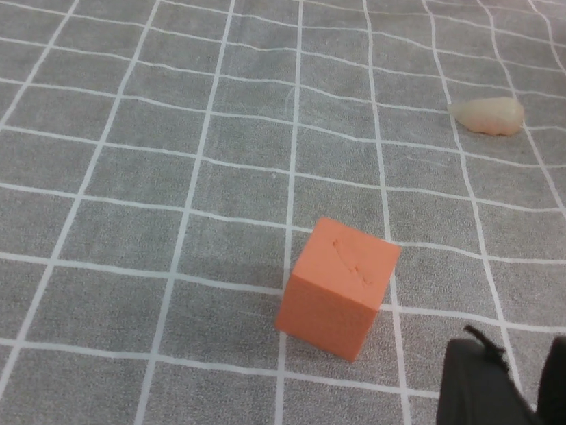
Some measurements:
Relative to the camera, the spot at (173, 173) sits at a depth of 30 centimeters.
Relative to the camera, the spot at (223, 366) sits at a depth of 23 centimeters.
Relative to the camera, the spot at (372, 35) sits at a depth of 44 centimeters.
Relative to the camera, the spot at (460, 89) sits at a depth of 41 centimeters.
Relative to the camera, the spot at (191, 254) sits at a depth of 26 centimeters.
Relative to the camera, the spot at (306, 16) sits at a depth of 44 centimeters.
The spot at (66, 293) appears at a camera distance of 23 centimeters.
